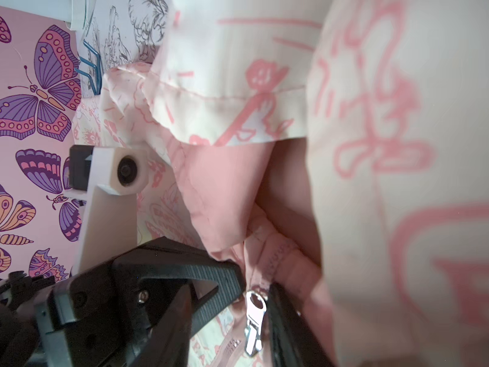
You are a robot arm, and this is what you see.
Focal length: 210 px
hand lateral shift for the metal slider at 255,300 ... Right by 1.4 cm
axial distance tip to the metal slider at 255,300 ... 1.1 cm
